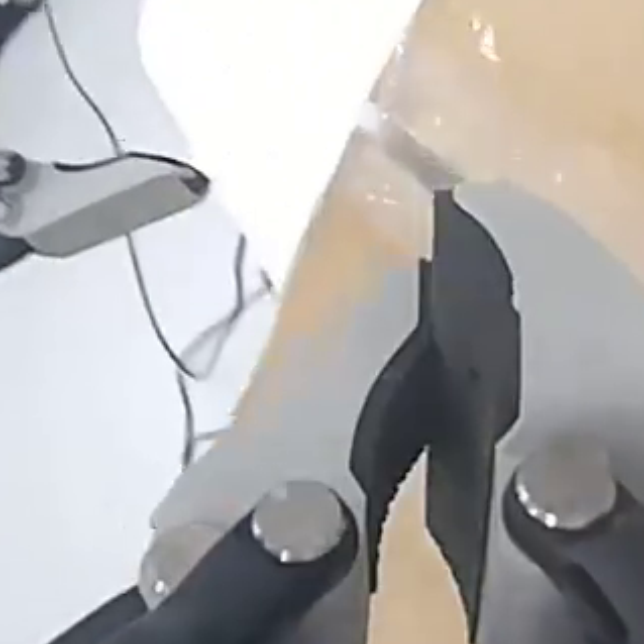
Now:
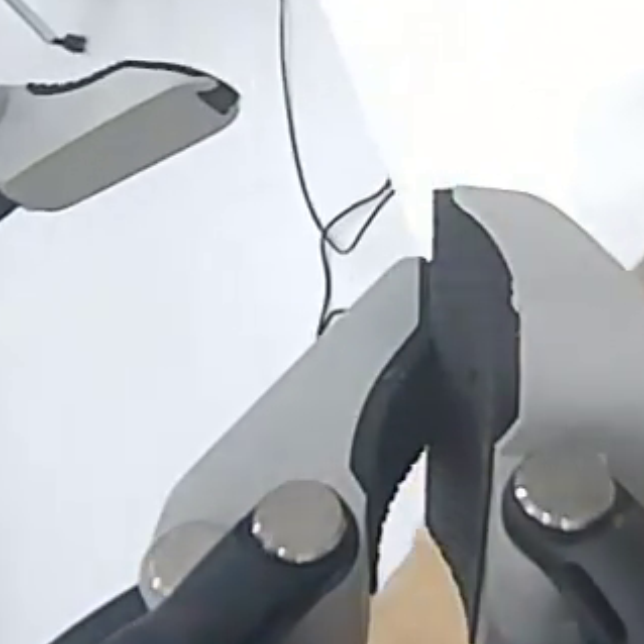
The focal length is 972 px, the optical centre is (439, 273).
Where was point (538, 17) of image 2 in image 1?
[338, 80]
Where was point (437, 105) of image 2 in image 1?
[269, 162]
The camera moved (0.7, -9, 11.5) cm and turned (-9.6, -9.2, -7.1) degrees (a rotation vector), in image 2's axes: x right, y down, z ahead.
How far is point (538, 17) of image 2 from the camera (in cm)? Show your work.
Match in image 1: (338, 80)
Lens distortion: small
Corrected for the turn = (338, 80) rotated by (9.6, 9.2, 7.1) degrees = (530, -98)
Disparity in y = -98 - 17 = -115 px
Pixels from centre = -98 - 273 = -371 px
Depth = (focal length × move down - pixels from centre × move ahead) / disparity = (972 × (-9) - (-371) × 11.5) / (-115) = (-8748 - (-4266.5)) / (-115) = -4481.5 / (-115) = 39.0 cm
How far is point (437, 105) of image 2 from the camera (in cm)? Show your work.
Match in image 1: (269, 162)
Lens distortion: small
Corrected for the turn = (269, 162) rotated by (9.6, 9.2, 7.1) degrees = (449, -16)
Disparity in y = -16 - 105 = -121 px
Pixels from centre = -16 - 273 = -289 px
Depth = (focal length × move down - pixels from centre × move ahead) / disparity = (972 × (-9) - (-289) × 11.5) / (-121) = (-8748 - (-3323.5)) / (-121) = -5424.5 / (-121) = 44.8 cm
